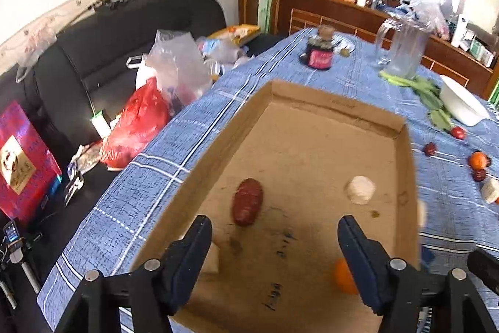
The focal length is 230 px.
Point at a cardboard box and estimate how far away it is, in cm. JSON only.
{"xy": [273, 305], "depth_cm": 15.2}
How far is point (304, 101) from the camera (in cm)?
31.3
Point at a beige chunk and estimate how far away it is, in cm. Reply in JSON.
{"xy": [360, 189], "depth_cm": 21.4}
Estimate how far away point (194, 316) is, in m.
0.13
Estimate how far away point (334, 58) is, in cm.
48.4
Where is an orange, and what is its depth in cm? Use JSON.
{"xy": [342, 275], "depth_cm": 15.1}
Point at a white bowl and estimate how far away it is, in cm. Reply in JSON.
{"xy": [460, 102], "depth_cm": 33.6}
